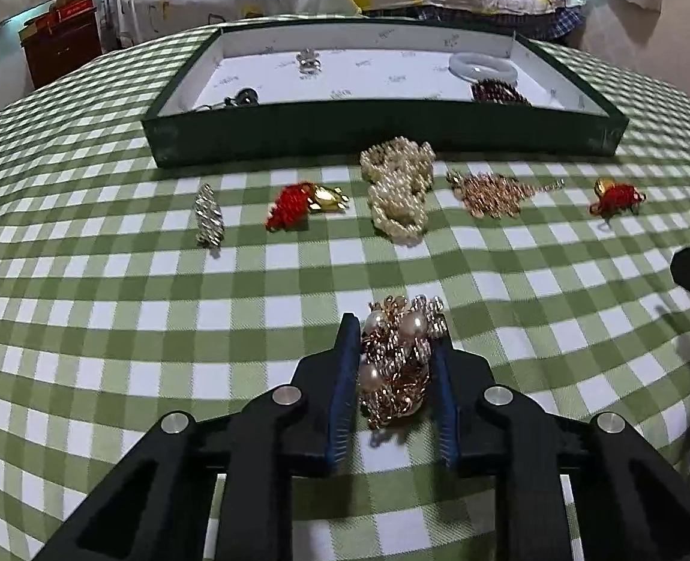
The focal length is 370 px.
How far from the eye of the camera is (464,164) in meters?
0.205

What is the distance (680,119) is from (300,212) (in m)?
0.503

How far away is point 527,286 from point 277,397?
0.119 metres

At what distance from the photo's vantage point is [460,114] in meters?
0.189

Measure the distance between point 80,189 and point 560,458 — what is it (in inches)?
10.88

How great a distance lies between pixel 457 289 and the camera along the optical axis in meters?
0.148

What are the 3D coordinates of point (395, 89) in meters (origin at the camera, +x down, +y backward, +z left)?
(-0.153, -0.267, -0.037)

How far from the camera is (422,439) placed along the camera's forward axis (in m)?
0.113

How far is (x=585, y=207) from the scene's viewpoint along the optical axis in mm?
182

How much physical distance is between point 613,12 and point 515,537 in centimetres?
191.1

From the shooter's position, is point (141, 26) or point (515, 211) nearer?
point (515, 211)

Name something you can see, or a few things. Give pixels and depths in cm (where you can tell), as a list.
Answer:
- bench (95,328): 13.7 cm
- bangle (482,65)
- tray (389,133): 19.8 cm

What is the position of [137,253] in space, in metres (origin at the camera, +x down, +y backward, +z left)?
(-0.010, -0.163, 0.104)

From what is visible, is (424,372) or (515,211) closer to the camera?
(424,372)

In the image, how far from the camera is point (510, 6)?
2.561ft

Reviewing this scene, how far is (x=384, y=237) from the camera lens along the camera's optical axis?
16.9 cm

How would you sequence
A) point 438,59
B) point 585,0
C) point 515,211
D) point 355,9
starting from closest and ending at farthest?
point 515,211, point 438,59, point 355,9, point 585,0

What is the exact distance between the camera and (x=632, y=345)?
0.411ft
